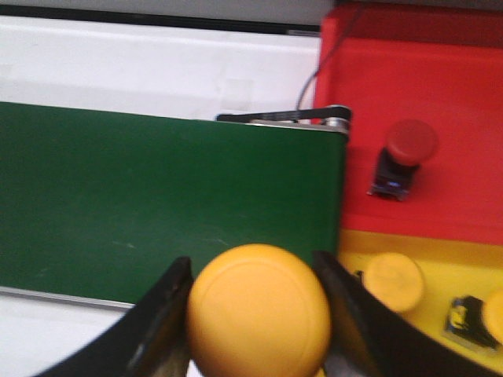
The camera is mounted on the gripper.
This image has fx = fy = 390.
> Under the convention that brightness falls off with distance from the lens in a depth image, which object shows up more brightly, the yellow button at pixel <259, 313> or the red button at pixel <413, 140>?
The yellow button
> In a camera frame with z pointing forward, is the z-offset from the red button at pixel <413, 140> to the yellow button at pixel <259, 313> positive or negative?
Negative
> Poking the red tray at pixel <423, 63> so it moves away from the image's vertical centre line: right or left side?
Left
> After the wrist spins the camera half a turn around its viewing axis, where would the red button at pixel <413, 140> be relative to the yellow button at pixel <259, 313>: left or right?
Left
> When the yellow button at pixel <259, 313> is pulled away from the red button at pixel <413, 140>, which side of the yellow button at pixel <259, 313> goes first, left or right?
Left
